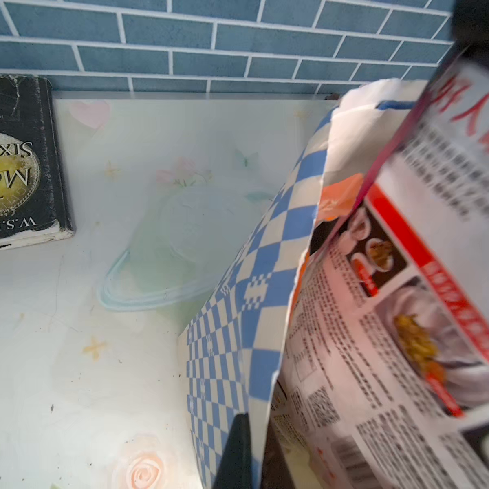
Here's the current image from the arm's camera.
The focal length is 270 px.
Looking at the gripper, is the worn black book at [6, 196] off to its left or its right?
left

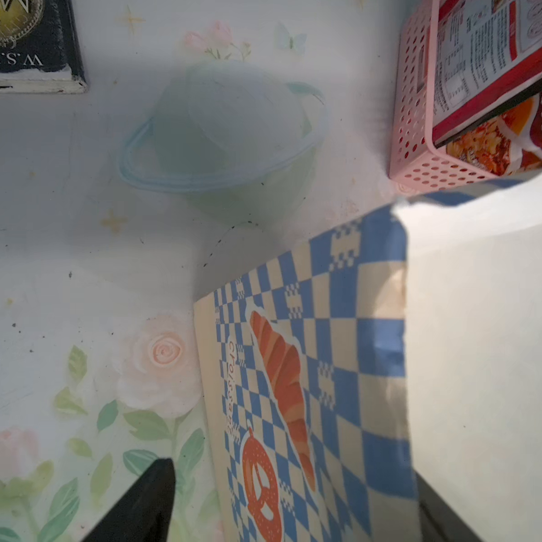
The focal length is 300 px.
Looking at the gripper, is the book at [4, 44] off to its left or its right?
left

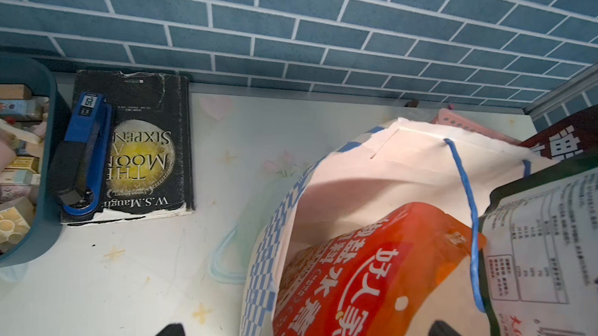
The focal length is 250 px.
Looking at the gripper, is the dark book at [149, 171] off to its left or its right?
left

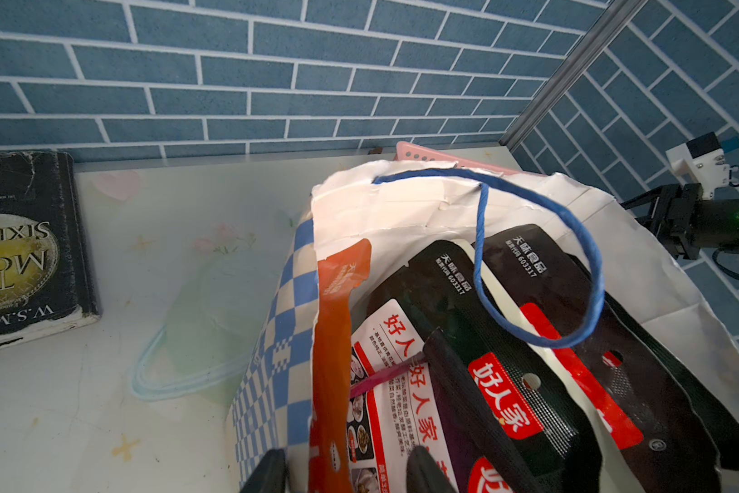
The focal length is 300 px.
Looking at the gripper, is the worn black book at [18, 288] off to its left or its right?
left

